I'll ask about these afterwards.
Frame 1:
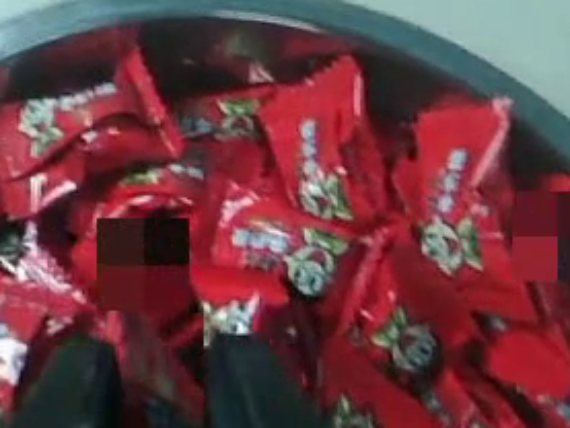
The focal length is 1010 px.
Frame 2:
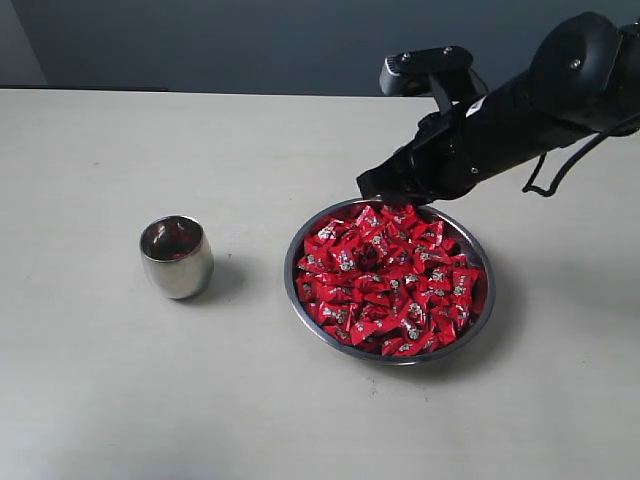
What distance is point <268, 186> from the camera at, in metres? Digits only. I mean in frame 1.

0.241

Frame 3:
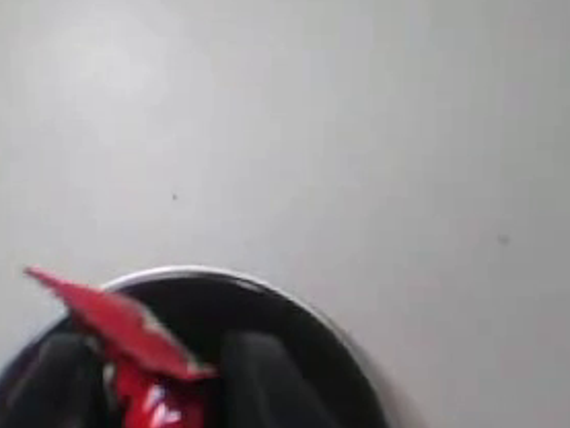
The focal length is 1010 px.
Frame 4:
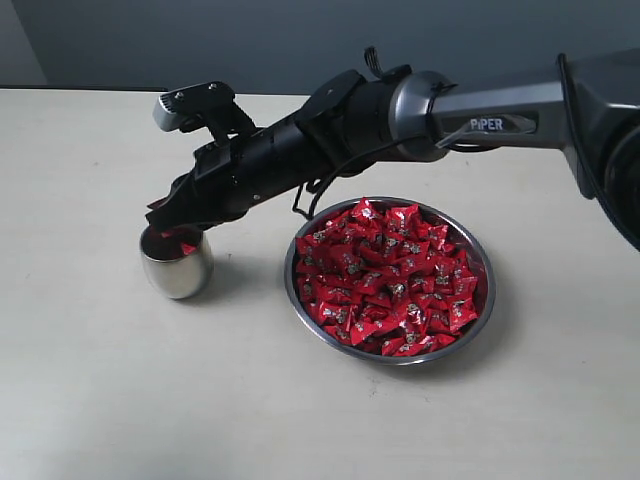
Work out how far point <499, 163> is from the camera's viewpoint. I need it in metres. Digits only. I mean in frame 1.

0.216

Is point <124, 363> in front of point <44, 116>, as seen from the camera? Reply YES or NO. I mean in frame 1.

YES.

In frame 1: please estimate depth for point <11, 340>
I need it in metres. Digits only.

0.206

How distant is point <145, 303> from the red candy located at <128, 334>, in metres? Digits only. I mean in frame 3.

0.048

